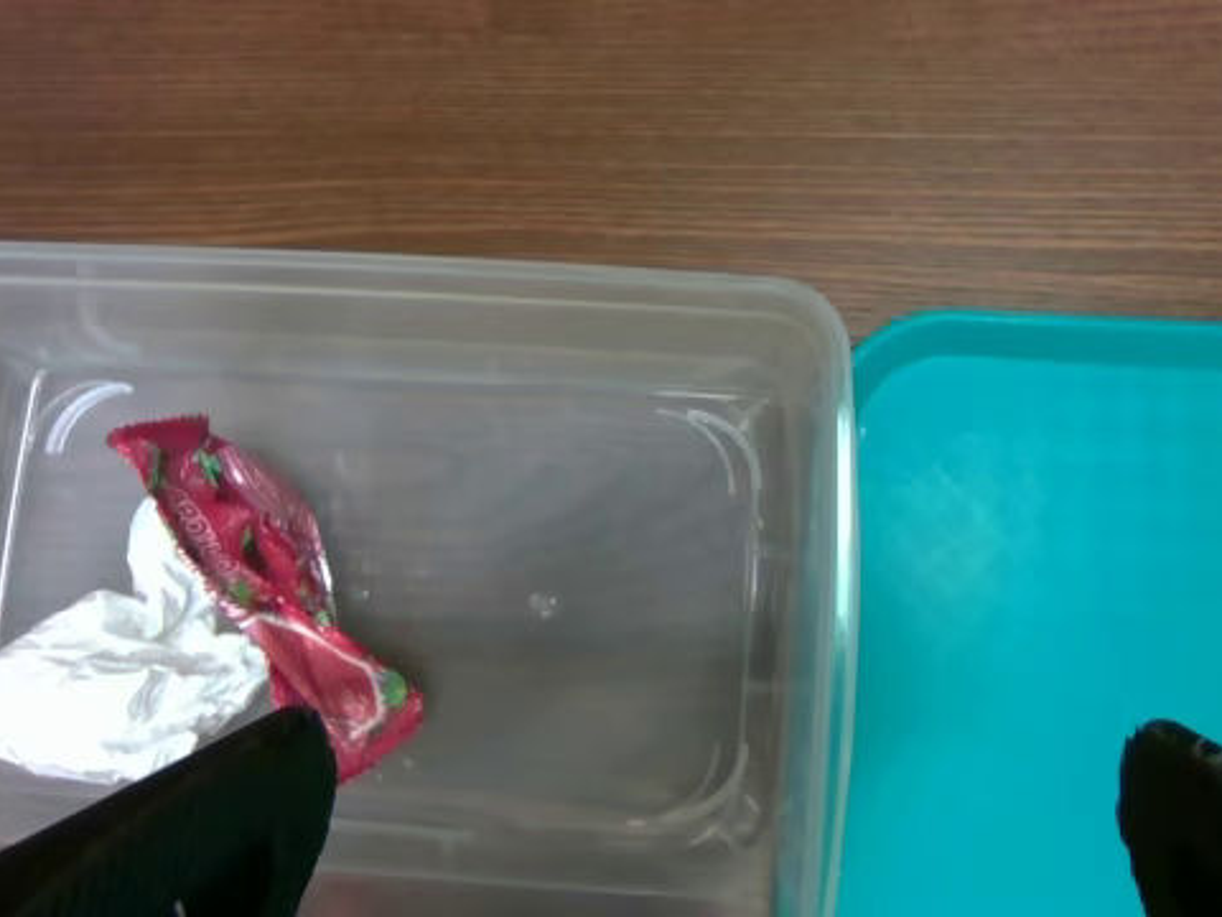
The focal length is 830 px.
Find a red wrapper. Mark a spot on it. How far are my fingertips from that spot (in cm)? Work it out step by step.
Where the fingertips would meet: at (723, 754), depth ≈ 9.5 cm
Red wrapper: at (258, 574), depth ≈ 26.9 cm
Ahead = object depth - fingertip depth = 26.9 - 9.5 = 17.4 cm
Right of the fingertips ≈ -15.4 cm
Down from the fingertips ≈ 0.3 cm
Straight-line distance = sqrt(ahead^2 + right^2 + down^2) = sqrt(17.4^2 + (-15.4)^2 + 0.3^2) = 23.2 cm
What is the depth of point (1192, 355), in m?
0.302
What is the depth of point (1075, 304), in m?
0.314
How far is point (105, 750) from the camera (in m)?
0.245
